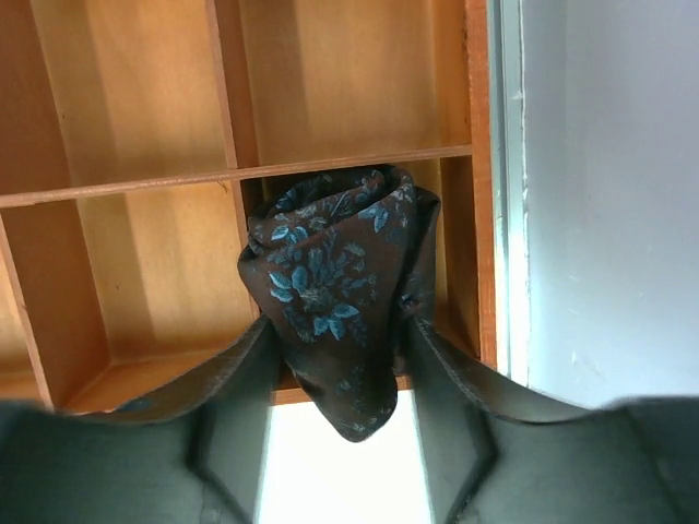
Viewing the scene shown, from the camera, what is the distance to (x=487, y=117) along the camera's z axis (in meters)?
0.14

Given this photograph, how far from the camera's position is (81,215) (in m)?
0.19

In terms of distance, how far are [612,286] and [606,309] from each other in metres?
0.01

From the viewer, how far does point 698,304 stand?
139 millimetres

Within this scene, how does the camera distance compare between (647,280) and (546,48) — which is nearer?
(647,280)

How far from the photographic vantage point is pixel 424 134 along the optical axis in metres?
0.18

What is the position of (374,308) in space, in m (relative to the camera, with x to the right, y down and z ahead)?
(0.008, 0.014, 0.130)

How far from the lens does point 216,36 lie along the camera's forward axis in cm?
14.7

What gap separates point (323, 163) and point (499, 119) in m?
0.13

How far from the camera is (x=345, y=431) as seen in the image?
141 millimetres

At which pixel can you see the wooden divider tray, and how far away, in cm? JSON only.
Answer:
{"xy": [143, 186], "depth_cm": 14.6}

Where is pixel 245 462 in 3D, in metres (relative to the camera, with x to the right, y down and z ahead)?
(-0.023, 0.045, 0.096)

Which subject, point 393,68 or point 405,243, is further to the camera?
point 393,68

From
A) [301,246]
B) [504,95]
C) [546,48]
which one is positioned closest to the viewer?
[301,246]

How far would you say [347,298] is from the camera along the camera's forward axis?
5.02 inches

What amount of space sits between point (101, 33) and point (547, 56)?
19.4 cm

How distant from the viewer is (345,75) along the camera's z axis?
17.7cm

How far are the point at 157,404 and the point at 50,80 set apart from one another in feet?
0.54
